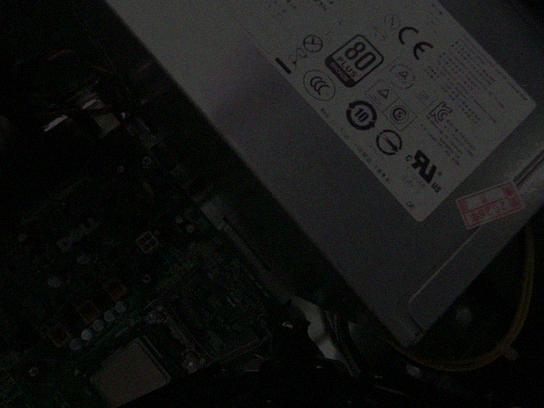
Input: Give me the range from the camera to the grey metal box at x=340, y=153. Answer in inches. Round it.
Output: 3
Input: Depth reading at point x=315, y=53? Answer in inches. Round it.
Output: 3
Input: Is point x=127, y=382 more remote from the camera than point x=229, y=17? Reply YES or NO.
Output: YES
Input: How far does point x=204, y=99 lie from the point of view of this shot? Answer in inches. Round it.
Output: 3
